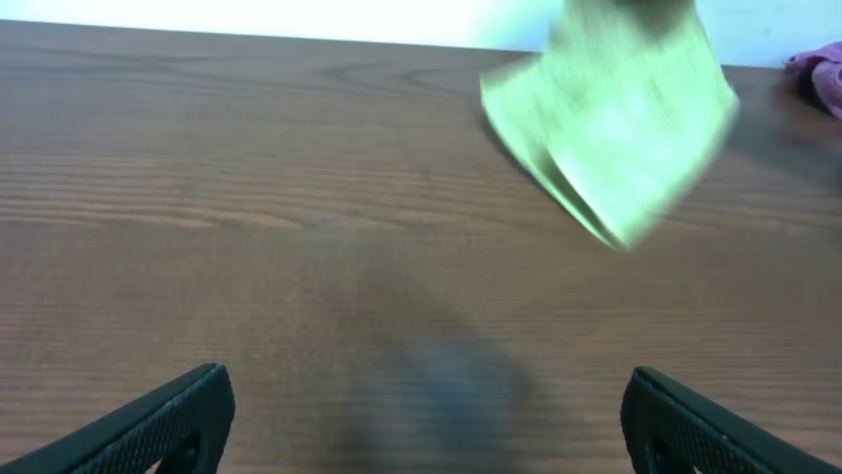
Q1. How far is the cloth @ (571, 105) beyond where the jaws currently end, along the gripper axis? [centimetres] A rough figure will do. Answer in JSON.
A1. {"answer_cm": 33}

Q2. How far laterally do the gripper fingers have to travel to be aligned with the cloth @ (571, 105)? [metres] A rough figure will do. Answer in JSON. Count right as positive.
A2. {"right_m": 0.13}

